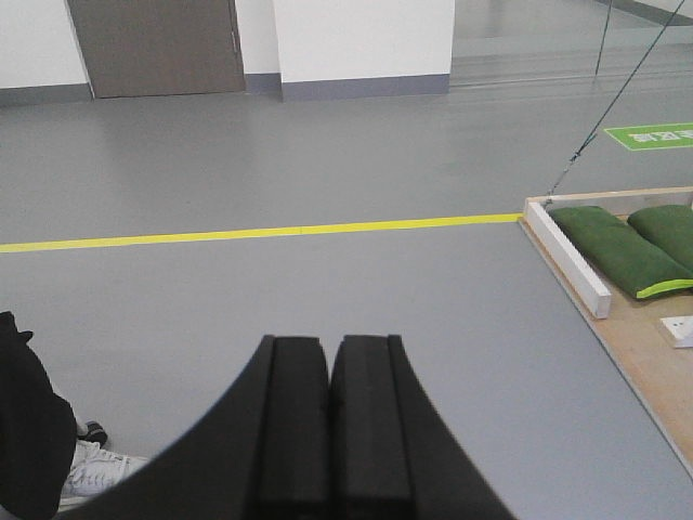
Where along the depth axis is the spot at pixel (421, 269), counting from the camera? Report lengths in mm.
1661
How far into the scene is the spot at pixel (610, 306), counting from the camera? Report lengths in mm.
1451
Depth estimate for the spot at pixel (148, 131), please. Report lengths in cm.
280.2
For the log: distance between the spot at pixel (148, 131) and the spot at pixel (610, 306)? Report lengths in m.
2.289
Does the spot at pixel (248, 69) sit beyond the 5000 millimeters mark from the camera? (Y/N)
N
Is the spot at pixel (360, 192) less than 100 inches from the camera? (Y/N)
Y
